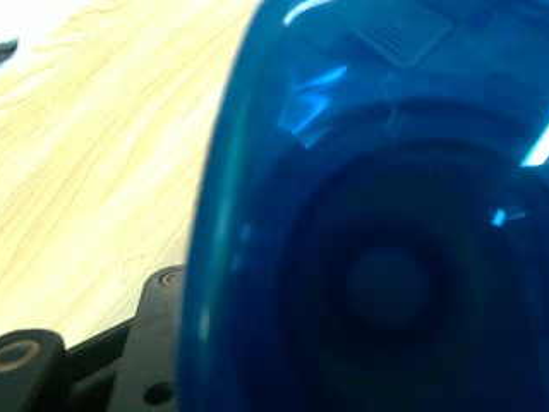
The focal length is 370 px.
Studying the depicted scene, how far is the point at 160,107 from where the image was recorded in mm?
278

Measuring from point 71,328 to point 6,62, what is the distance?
118.4 centimetres

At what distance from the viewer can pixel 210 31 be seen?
0.961 ft

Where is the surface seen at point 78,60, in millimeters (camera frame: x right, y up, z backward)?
(-153, 113, -300)

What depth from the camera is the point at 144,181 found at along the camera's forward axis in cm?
26.2

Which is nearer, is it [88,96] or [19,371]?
[19,371]

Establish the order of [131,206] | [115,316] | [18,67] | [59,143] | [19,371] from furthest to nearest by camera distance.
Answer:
[18,67] > [59,143] > [131,206] > [115,316] > [19,371]

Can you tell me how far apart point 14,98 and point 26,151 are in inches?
1.94

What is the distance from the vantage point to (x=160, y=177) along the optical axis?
26.1 centimetres

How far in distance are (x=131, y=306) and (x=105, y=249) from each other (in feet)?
0.138

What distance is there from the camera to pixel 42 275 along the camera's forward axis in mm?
251

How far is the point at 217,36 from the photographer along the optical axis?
0.291 metres

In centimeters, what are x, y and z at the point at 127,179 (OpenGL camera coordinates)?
(-10.1, 1.8, -26.4)

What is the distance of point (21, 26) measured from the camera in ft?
3.720

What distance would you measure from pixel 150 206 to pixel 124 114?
77 millimetres

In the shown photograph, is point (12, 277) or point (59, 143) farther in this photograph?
point (59, 143)

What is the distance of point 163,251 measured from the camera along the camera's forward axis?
0.245m

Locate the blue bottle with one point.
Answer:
[440, 224]
